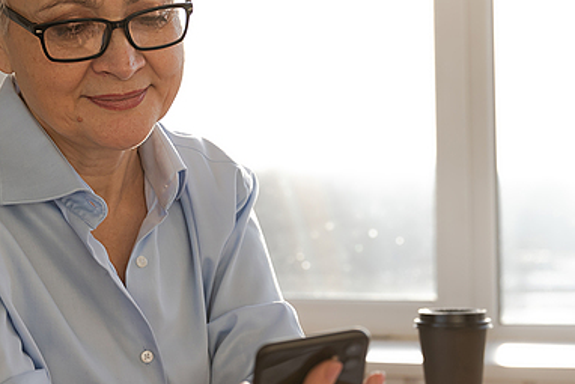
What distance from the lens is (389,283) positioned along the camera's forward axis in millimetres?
2567

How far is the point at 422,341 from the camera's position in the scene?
1.39 metres

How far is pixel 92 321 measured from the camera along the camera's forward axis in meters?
1.16

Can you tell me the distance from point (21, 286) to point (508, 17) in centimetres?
165

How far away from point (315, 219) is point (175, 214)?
1.32 m

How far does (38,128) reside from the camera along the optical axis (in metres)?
1.21

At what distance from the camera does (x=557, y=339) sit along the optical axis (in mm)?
2412

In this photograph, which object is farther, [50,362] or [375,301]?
[375,301]

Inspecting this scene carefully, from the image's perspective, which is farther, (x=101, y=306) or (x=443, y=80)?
(x=443, y=80)

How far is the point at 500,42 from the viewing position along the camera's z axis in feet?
8.16

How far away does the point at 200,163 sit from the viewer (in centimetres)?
136

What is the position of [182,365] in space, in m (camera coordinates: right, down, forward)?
(-0.12, 0.19, 1.22)

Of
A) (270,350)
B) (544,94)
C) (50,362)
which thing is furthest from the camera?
(544,94)

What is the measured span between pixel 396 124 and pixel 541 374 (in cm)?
72

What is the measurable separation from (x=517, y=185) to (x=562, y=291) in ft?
0.87

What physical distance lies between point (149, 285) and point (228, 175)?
0.21 meters

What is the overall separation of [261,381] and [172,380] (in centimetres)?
50

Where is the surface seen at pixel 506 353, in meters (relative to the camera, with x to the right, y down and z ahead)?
(0.48, 0.35, 2.31)

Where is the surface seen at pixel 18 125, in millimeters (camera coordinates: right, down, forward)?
(-291, -72, 1202)

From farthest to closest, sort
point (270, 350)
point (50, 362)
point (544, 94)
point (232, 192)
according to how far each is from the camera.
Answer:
point (544, 94), point (232, 192), point (50, 362), point (270, 350)

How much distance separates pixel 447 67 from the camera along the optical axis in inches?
98.0

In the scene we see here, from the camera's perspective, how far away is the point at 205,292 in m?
1.31

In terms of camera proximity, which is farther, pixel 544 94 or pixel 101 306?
pixel 544 94
